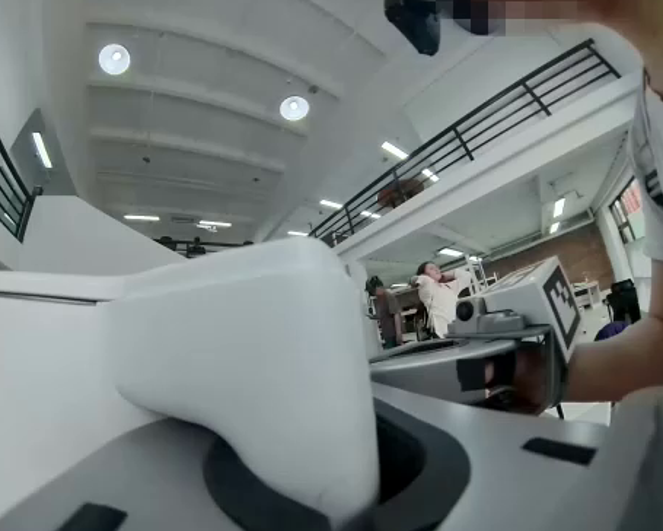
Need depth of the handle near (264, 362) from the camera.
61 mm.
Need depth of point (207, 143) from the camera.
4212 mm.
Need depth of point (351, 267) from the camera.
4387 mm.
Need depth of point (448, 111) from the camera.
3079 mm.
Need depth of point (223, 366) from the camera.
62 mm.
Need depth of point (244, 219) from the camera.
6765 mm.
